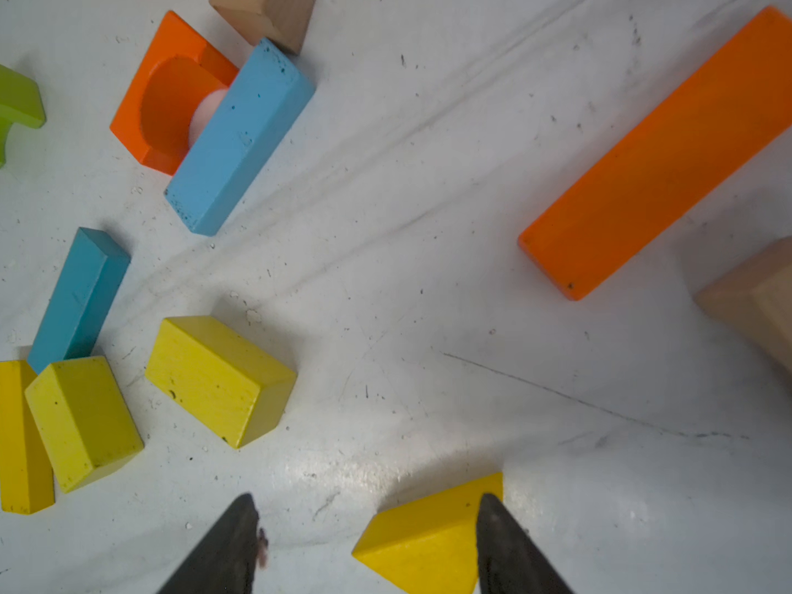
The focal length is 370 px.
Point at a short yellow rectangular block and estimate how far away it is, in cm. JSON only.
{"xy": [82, 416], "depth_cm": 19.5}
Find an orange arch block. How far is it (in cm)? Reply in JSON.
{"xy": [185, 70], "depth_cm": 17.3}
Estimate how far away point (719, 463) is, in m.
0.12
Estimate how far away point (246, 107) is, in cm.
16.9
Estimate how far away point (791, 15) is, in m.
0.12
